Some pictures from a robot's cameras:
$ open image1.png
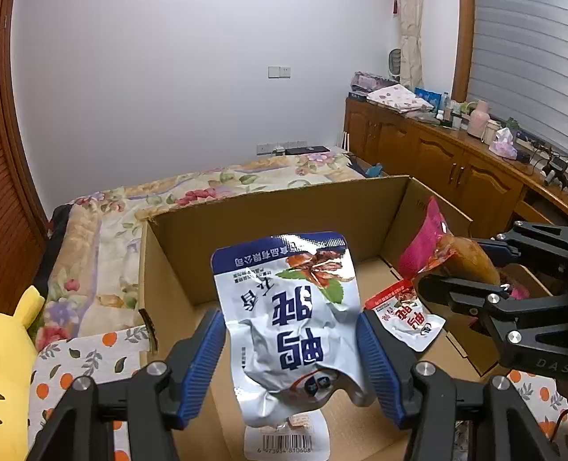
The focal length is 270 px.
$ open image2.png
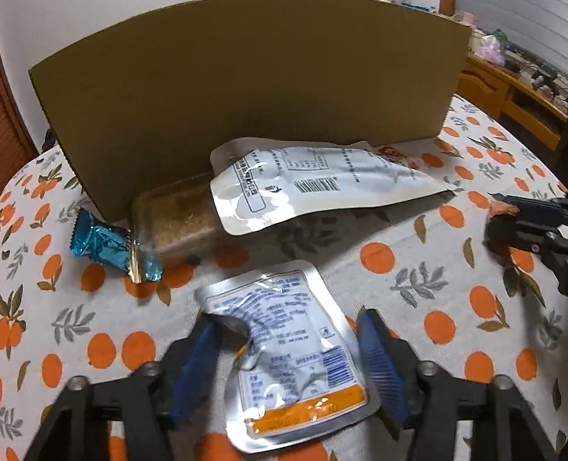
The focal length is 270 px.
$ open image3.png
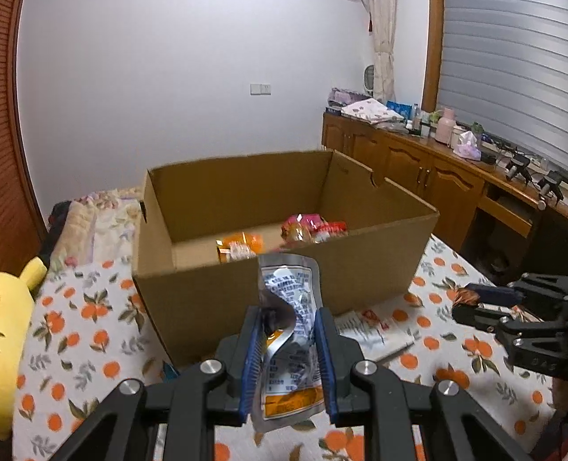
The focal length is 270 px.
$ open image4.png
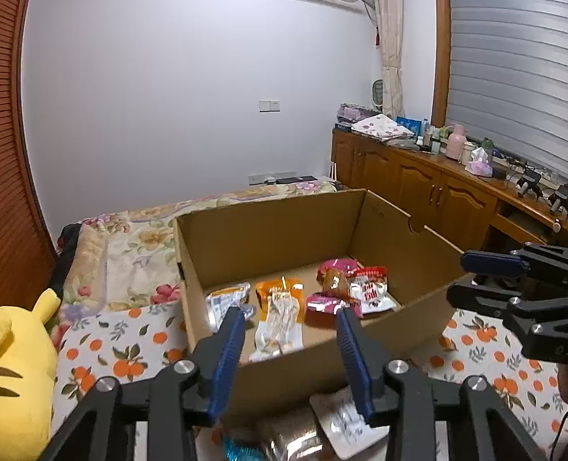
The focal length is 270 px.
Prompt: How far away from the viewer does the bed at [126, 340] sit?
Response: Around 295 millimeters.

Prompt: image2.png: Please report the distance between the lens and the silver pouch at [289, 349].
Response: Estimated at 101 millimeters.

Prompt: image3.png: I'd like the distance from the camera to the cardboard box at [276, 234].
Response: About 440 millimeters from the camera.

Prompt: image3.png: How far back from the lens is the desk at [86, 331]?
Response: About 245 millimeters.

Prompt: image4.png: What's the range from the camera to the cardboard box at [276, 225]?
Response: It's 399 millimeters away.

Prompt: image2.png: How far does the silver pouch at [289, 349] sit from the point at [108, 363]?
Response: 93 millimeters or so.

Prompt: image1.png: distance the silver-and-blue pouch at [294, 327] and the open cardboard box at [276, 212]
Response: 178 millimeters

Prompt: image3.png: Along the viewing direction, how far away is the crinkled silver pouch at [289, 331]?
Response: I'd estimate 105 millimeters.

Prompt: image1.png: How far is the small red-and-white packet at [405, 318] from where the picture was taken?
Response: Estimated at 268 millimeters.

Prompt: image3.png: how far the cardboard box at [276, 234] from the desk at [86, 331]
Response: About 317 millimeters apart.

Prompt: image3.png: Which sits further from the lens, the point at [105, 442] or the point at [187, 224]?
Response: I'd go with the point at [187, 224].

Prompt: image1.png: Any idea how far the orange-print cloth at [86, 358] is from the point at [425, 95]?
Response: approx 2115 millimeters

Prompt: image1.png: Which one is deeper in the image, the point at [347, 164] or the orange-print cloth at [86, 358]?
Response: The point at [347, 164] is the farther one.

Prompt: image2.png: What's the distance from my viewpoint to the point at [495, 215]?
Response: Somewhere near 138 millimeters.

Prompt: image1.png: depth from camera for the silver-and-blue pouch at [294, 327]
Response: 103 millimeters from the camera.

